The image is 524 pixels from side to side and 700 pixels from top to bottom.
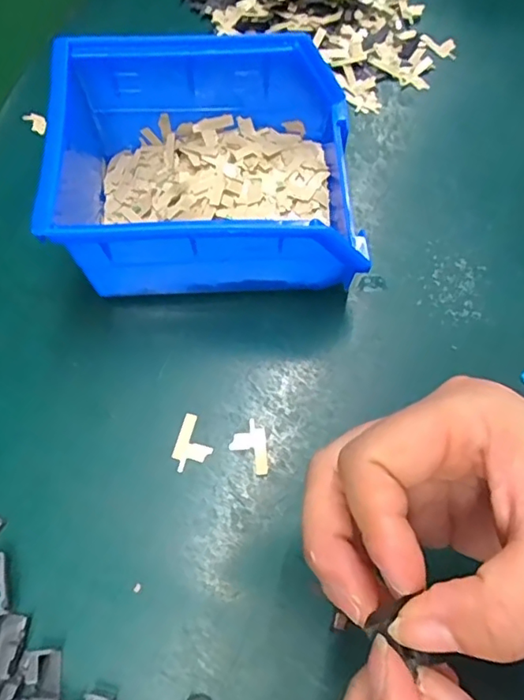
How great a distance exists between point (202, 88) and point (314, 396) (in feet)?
0.529

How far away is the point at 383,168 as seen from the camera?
1.038 feet

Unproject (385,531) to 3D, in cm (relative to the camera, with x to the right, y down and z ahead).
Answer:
(3.3, 4.9, 14.8)

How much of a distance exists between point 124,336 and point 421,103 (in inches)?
9.08

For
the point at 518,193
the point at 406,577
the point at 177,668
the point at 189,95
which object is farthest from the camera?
the point at 518,193

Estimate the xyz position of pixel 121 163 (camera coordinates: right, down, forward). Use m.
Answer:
(-0.077, -0.103, 0.300)

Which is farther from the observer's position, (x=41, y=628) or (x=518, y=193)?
(x=518, y=193)

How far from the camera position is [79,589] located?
0.228 metres

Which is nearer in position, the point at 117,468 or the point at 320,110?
the point at 117,468

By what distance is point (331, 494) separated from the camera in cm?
16.5

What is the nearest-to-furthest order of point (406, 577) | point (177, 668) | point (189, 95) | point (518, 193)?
point (406, 577)
point (177, 668)
point (189, 95)
point (518, 193)

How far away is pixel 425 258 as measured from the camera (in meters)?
0.296

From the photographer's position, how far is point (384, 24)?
35.3 centimetres

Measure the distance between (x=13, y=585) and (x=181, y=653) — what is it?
0.249ft

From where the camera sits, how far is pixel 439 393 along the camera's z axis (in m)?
0.160

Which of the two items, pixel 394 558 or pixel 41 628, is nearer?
pixel 394 558

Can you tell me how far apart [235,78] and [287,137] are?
0.042 m

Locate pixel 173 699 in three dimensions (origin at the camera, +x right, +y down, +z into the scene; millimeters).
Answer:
(-35, 138, 215)

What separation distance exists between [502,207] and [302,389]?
0.161m

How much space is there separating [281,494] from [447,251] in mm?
158

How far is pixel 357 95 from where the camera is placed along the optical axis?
1.103 ft

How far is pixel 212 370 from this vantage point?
26.6 cm

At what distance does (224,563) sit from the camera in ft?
0.765
